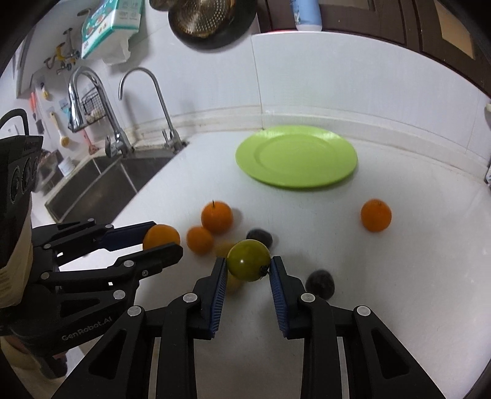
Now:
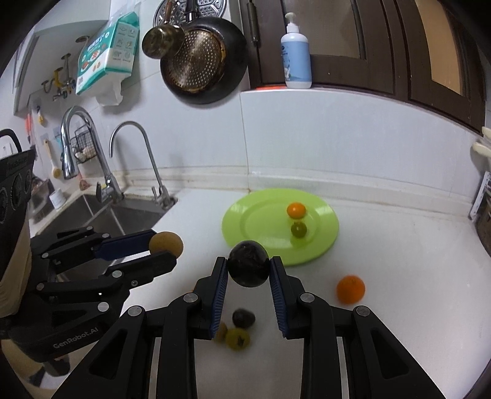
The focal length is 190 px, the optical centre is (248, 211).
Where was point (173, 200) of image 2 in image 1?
[184, 144]
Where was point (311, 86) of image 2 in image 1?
[322, 30]
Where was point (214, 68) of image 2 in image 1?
[224, 14]
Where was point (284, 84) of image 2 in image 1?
[294, 29]
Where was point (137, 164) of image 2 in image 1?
[147, 116]
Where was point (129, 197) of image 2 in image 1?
[140, 149]
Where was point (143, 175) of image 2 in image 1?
[153, 126]
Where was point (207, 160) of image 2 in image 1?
[219, 102]
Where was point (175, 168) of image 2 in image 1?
[186, 114]
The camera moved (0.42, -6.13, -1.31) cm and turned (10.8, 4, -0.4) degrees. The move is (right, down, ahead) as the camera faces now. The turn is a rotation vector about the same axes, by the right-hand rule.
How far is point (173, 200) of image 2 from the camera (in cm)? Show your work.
Match in image 1: (184, 144)
Lens distortion: too large to triangulate
Depth by eye: about 49.8 cm
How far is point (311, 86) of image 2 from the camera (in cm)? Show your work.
Match in image 1: (322, 30)
Lens distortion: too large to triangulate
Depth by eye: about 33.7 cm
